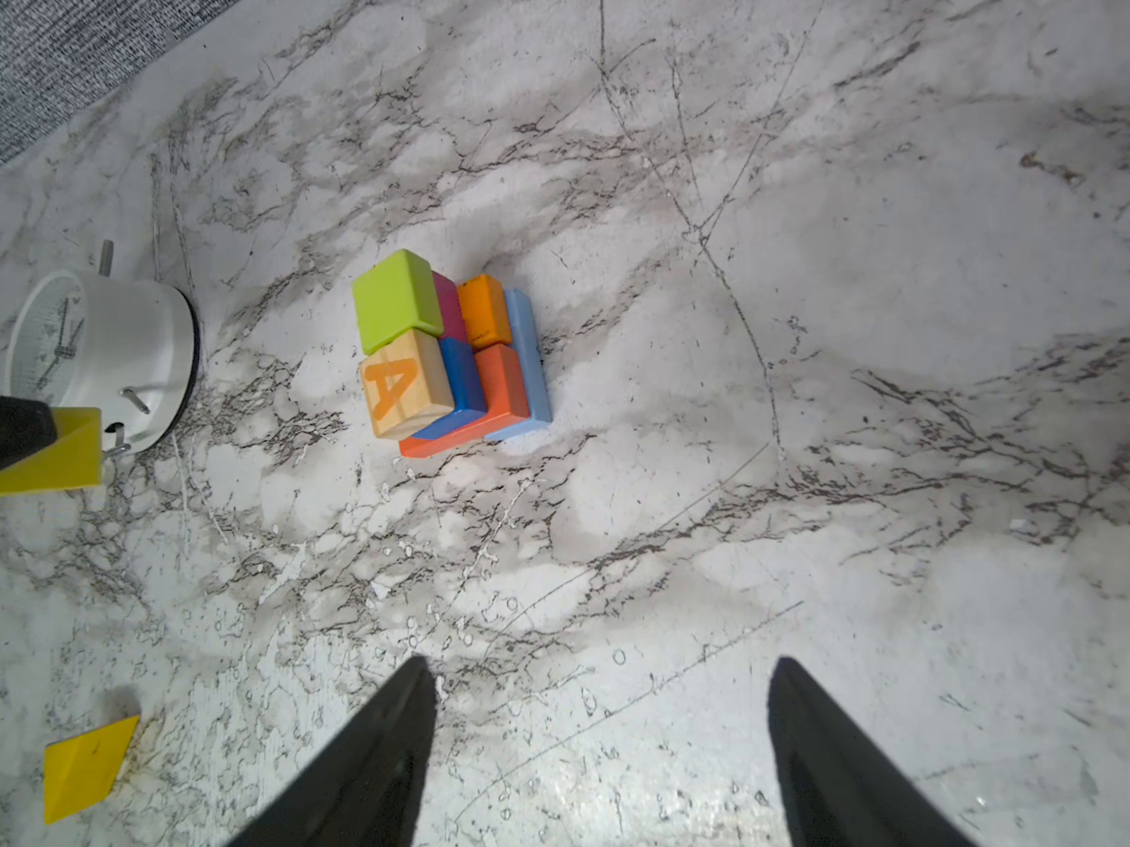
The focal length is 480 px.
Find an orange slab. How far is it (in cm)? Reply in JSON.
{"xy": [482, 293], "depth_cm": 20.7}
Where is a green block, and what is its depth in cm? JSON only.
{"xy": [396, 291], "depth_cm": 18.5}
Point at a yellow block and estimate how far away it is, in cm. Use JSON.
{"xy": [86, 759], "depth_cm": 29.1}
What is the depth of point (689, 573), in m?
0.19
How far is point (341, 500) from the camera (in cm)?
26.4
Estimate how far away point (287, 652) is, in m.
0.27
